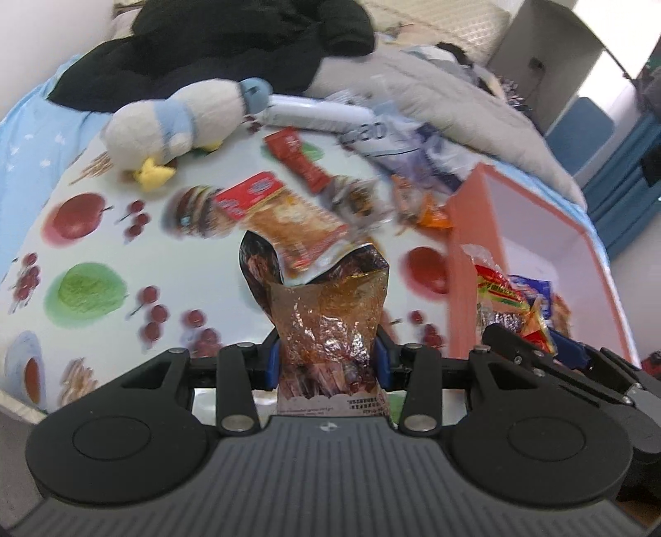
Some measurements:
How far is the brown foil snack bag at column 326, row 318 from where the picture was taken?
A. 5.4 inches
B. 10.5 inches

A

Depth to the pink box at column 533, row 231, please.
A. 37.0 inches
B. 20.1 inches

B

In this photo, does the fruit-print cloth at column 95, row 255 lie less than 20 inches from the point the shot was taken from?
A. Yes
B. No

A

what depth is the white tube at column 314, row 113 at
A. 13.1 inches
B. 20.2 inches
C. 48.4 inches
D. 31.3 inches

B

